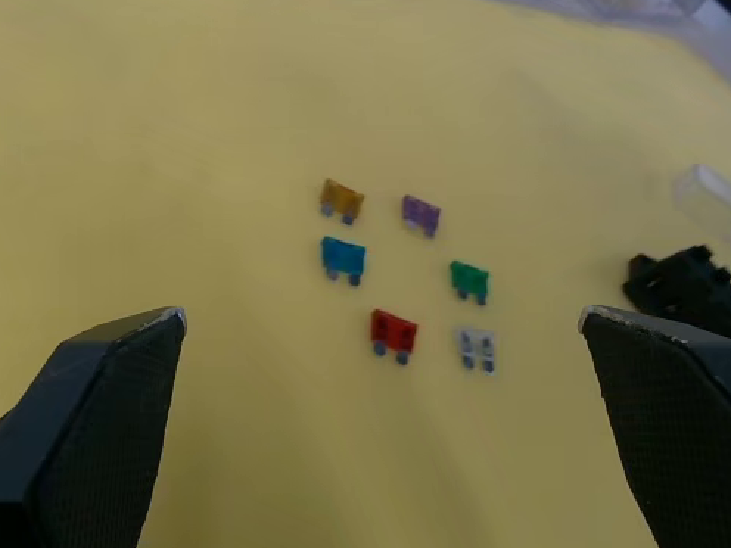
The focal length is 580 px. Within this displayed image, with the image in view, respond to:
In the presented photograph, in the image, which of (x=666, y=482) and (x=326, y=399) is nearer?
(x=666, y=482)

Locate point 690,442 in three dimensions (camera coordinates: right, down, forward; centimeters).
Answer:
(4.1, 2.1, 7.5)

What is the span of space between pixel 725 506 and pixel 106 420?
7.3 centimetres

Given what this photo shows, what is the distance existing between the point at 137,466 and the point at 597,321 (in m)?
0.076

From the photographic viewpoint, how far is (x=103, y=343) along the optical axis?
73mm

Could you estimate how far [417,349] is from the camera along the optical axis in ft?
0.728

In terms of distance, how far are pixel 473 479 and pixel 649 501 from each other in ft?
0.378

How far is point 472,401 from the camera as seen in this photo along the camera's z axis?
0.218m

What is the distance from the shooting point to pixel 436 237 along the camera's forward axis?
0.267 m

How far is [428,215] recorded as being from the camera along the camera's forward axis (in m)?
0.269

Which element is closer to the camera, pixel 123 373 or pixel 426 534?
pixel 123 373

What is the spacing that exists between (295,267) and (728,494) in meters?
0.167

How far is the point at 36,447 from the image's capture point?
2.26 inches

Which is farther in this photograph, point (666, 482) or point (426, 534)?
point (426, 534)

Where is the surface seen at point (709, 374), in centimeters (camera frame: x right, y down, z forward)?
(4.2, 1.2, 7.2)

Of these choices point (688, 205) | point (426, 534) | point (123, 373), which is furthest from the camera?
point (688, 205)

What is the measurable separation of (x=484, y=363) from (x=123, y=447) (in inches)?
7.05

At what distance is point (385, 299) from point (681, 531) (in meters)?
0.159

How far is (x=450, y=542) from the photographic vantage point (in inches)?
6.89

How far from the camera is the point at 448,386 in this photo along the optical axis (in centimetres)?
21.7

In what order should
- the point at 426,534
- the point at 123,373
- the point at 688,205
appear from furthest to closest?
1. the point at 688,205
2. the point at 426,534
3. the point at 123,373

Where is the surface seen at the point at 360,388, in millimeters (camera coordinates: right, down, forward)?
(-2, 39, 198)

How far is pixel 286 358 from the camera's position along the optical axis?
19.1cm
